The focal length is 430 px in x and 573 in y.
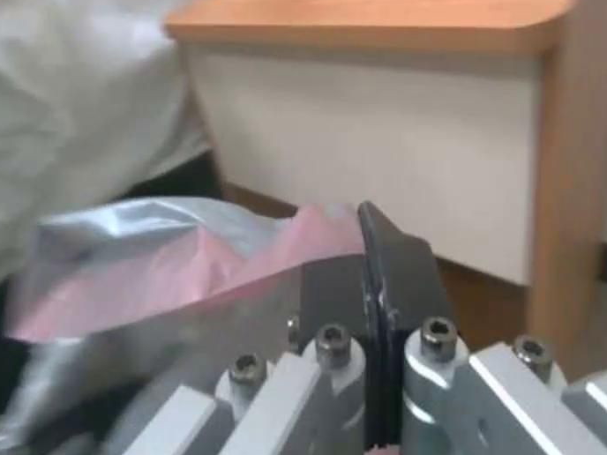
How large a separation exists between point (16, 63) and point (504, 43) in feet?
1.249

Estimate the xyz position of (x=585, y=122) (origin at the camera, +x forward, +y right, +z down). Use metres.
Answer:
(0.334, 0.229, -0.064)

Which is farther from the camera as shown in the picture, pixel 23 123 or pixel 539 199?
pixel 23 123

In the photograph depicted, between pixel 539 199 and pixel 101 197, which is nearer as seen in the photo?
pixel 539 199

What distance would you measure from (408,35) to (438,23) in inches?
0.83

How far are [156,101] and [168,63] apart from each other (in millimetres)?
40

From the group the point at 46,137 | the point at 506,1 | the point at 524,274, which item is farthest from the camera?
the point at 46,137

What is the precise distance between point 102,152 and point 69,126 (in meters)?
0.083

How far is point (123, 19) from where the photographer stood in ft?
1.660

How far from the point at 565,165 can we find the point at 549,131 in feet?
0.186

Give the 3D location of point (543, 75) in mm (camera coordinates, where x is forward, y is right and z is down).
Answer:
(248, 144, -69)

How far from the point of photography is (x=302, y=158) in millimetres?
440

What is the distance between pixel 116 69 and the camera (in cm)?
50.7

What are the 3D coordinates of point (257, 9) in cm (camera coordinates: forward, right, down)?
(39.2, -4.3, -15.1)

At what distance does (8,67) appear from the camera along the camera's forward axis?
36.0 cm

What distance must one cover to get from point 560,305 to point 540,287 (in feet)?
0.316

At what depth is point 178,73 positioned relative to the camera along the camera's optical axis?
0.567 m

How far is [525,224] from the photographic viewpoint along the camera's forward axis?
11.99 inches

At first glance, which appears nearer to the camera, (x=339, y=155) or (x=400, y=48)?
(x=400, y=48)

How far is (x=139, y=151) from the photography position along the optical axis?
1.783 feet

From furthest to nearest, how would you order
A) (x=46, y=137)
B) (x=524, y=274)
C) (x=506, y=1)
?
1. (x=46, y=137)
2. (x=524, y=274)
3. (x=506, y=1)

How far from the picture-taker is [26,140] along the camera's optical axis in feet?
1.315

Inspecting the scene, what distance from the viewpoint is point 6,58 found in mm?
357
